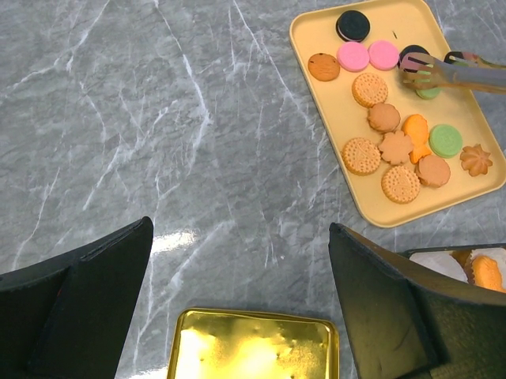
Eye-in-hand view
**Looking down the gripper's axis, how far ahead of the tips is the orange cookie at pixel 360,153, in centimeters?**
About 20.0 cm.

**Where does the gold tin lid at pixel 218,343 sit, left or right, with respect to the gripper?**
Easy: left.

**Work out how far the gold tin lid at pixel 218,343 is from the camera's viewpoint. Report lengths in centimeters.**
It's 32.7 cm away.

